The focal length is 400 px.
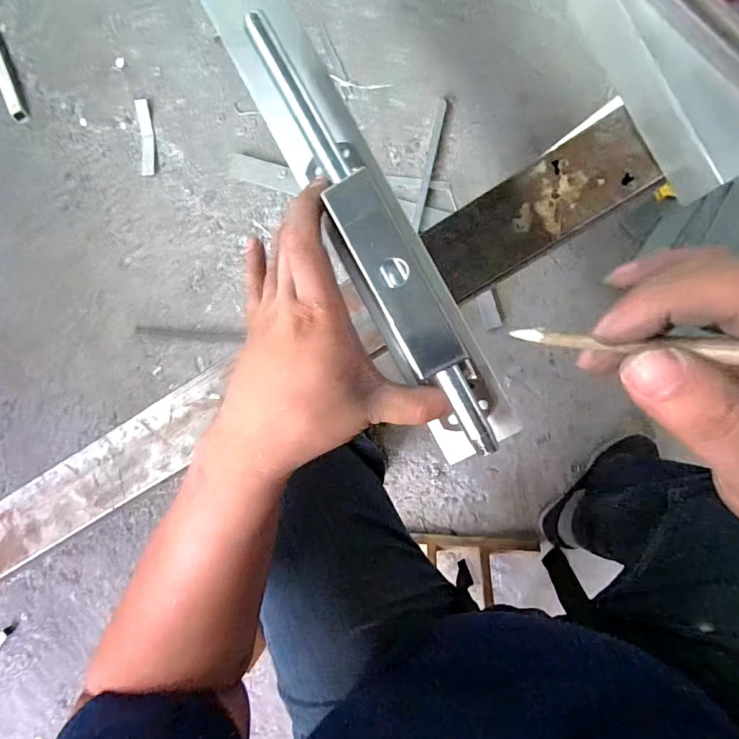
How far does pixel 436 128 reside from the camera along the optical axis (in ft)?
2.602

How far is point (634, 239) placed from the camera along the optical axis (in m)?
0.758

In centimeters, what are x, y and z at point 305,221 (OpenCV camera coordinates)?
(-3.4, -7.9, 21.4)

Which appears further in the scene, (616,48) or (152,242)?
(152,242)

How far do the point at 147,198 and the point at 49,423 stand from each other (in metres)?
0.587

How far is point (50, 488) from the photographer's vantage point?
45.9cm

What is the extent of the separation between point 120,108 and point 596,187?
1.044 meters

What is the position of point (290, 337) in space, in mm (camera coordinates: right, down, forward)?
(-44, -18, 221)

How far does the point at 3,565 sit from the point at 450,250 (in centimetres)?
62.8

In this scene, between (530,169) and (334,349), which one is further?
(530,169)

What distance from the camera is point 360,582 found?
0.378 m

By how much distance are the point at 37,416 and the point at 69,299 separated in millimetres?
297

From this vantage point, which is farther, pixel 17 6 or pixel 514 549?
pixel 17 6

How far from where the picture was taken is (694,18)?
303 millimetres

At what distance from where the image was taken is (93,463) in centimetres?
45.3

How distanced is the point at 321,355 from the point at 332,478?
22.6cm

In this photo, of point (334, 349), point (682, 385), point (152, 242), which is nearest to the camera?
point (682, 385)

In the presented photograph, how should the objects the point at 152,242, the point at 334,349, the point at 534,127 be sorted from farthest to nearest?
the point at 152,242, the point at 534,127, the point at 334,349

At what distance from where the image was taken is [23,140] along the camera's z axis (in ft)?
3.126

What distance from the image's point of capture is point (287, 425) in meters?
0.211

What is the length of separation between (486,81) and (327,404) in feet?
2.780

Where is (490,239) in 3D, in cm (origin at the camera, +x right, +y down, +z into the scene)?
(11.8, -12.6, 39.1)

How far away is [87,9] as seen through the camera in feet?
3.003
